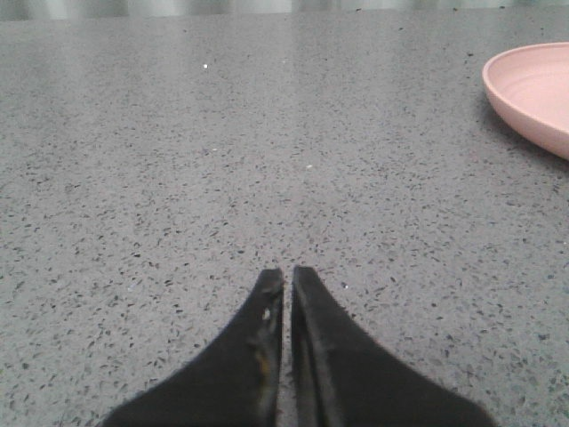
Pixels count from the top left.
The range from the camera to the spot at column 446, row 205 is 222mm.
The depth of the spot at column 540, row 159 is 258mm.
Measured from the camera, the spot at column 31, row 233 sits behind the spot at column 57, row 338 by 51mm.
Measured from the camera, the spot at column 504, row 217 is 214mm away.
